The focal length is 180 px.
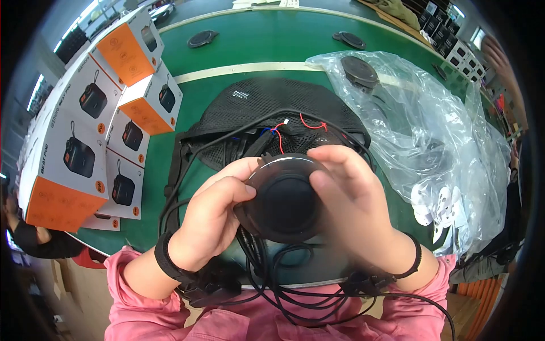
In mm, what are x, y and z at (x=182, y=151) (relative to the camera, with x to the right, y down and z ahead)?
(-140, -36, 267)

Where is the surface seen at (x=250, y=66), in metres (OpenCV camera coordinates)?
(-0.034, -0.236, 0.331)

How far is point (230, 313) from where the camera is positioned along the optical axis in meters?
0.18

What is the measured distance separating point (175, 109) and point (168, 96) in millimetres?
36

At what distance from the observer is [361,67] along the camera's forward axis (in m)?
0.29

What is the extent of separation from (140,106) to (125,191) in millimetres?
138

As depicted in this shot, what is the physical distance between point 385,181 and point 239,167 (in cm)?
25.1

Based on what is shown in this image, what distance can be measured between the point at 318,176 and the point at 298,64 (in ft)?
1.01

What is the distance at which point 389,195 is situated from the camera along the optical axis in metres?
0.24

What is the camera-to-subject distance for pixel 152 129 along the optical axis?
0.27 metres

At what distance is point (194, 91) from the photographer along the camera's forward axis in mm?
324

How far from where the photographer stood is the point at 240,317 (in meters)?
0.18

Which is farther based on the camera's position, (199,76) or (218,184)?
(199,76)

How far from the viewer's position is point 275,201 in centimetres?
15.7

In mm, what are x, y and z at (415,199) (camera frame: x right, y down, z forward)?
(276, 47, 233)

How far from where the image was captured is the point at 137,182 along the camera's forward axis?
0.816 ft

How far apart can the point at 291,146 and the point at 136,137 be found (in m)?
0.27

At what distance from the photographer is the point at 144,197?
25.9 centimetres

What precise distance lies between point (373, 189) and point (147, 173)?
345 millimetres
